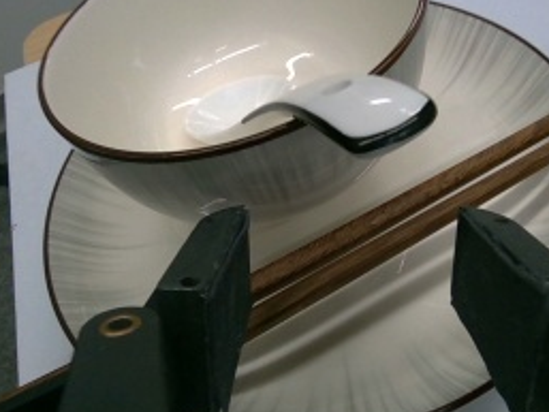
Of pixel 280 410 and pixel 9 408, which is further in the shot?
pixel 280 410

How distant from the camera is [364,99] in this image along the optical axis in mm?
81

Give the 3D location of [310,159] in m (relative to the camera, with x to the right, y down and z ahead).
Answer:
(0.009, -0.011, 0.111)

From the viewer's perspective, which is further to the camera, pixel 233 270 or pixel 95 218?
pixel 95 218

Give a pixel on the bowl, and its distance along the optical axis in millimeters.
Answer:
(227, 56), 184 millimeters

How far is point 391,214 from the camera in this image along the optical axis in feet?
0.396

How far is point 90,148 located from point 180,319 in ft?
0.209

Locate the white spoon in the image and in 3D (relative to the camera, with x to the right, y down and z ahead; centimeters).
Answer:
(323, 105), at (0.9, -1.8, 8.4)

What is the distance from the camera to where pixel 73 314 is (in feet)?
0.461

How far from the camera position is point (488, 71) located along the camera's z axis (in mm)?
174

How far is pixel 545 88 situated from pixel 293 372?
0.414ft

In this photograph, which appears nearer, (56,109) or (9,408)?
(9,408)

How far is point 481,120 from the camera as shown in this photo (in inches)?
6.71

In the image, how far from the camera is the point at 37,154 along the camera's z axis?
23.3 cm

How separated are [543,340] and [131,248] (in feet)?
0.465

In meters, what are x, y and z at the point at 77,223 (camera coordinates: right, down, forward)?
(-0.069, 0.006, 0.168)

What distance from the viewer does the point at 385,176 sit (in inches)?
6.66

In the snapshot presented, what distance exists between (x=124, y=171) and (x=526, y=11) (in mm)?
207

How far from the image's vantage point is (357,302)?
0.146 m

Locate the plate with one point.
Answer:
[513, 97]
